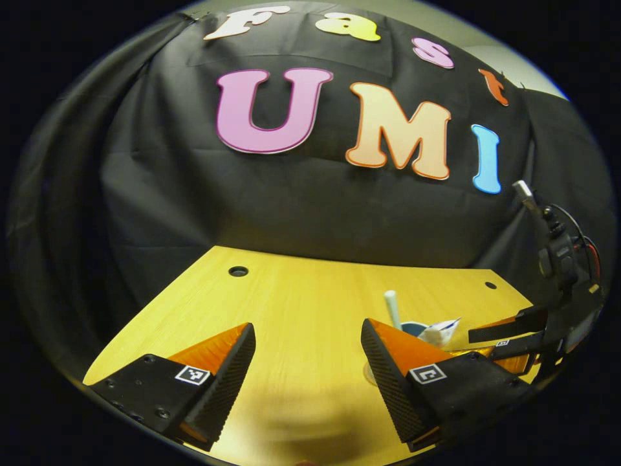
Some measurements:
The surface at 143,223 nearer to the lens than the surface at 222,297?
Nope.
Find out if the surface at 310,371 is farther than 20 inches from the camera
Nope.
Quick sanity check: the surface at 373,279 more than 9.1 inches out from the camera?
Yep.
